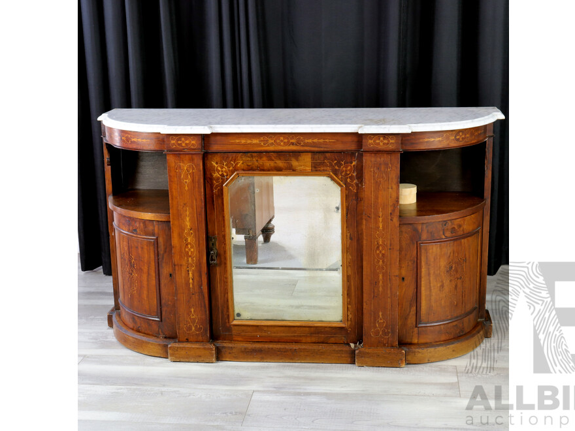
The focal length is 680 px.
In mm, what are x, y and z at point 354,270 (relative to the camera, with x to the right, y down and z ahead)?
(268, 221, 2701)

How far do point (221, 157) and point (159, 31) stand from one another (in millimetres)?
1184

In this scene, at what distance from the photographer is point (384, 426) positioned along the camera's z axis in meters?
2.34

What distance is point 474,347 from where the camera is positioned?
9.31 ft

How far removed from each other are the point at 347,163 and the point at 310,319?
669 millimetres

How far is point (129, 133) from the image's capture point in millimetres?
2732

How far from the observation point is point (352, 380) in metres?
2.64

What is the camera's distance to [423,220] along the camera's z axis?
8.68ft

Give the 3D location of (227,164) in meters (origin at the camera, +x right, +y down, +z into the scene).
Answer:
(-0.23, -0.20, 2.64)

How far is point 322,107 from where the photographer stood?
3.39 metres

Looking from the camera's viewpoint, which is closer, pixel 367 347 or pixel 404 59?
pixel 367 347

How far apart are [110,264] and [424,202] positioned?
1818mm

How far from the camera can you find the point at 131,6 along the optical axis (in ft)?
11.0

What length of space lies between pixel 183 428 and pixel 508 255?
207 cm

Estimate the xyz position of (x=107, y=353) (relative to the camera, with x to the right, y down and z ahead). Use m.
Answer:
(-0.77, 0.59, 2.91)

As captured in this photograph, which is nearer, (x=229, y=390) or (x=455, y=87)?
(x=229, y=390)

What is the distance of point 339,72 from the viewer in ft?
11.0

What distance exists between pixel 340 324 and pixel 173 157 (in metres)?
0.95

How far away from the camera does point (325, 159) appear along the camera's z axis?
8.51 feet

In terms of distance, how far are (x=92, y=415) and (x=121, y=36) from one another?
1912mm
